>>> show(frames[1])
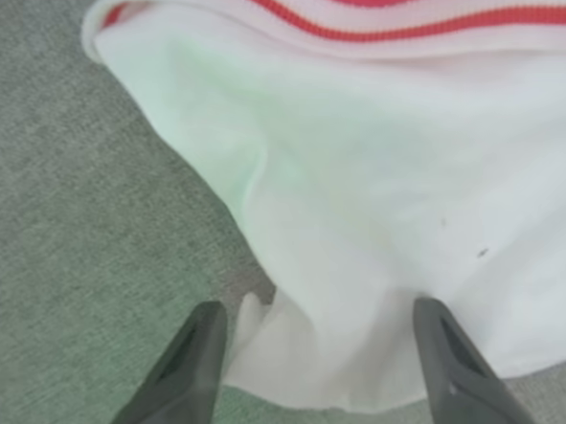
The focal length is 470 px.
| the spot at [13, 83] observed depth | 126 millimetres |
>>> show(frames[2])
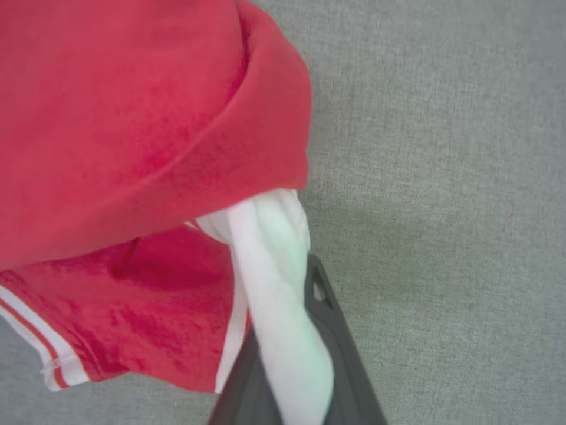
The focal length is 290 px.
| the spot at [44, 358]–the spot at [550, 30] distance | 355 millimetres |
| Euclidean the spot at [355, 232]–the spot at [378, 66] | 95 millimetres |
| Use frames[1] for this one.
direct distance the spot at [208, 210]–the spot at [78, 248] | 35 millimetres |
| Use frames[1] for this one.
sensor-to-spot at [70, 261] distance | 125 millimetres |
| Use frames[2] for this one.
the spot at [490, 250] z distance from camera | 160 millimetres |
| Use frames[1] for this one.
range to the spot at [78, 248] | 125 millimetres |
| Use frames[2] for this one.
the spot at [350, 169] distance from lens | 154 millimetres |
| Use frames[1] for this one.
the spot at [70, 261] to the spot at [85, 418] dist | 42 millimetres |
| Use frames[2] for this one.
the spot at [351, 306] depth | 152 millimetres |
